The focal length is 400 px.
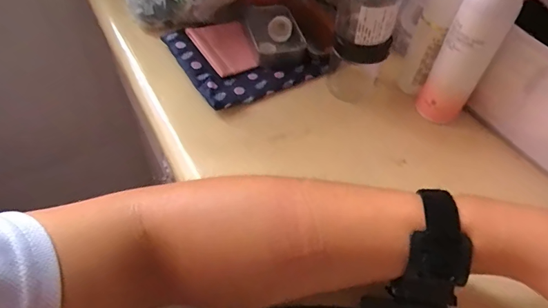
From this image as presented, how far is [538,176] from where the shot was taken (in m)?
0.399

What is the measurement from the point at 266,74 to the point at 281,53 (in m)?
0.030

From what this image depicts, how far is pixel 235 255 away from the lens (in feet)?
0.851

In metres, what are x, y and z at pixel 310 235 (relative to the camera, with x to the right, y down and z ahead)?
(0.023, 0.052, 0.256)

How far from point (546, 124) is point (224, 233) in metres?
0.318

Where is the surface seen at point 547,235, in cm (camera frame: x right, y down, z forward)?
(15.8, 4.7, 23.5)

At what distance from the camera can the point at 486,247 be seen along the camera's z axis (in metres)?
0.241

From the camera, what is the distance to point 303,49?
0.463 m

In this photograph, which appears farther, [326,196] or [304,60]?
[304,60]

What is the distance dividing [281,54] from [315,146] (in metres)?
0.117

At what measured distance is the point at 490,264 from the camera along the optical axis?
0.243 m

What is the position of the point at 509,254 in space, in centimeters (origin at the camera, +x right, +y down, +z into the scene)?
(13.8, 5.9, 23.9)

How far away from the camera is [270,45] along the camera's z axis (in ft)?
1.538

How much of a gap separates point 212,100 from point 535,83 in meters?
0.303

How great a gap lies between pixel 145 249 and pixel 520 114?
1.196 ft

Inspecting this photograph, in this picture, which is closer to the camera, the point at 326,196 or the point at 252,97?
the point at 326,196

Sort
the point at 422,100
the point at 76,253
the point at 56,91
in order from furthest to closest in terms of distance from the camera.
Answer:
the point at 56,91 → the point at 422,100 → the point at 76,253

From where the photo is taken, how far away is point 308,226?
25.9 cm

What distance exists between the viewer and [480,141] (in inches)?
16.98

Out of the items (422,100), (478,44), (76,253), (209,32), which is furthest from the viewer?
(209,32)

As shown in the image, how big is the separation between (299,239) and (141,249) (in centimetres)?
10.1

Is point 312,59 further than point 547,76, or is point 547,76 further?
point 312,59

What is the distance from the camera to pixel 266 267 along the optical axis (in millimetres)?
260
